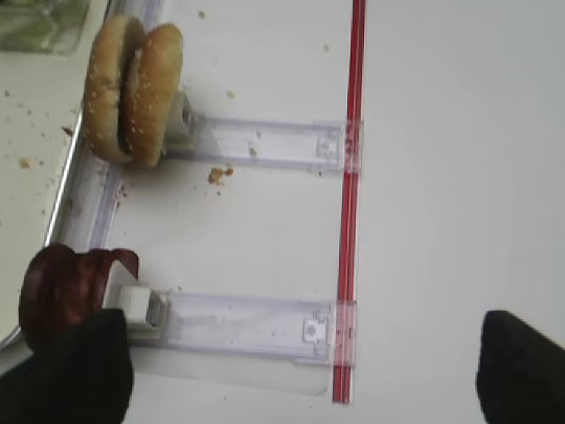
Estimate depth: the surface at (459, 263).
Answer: 32.8 centimeters.
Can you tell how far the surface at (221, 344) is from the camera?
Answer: 31.4 centimeters.
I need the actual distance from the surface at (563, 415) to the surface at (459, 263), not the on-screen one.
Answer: 25.4 centimeters.
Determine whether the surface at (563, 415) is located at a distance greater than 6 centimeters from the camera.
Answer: Yes.
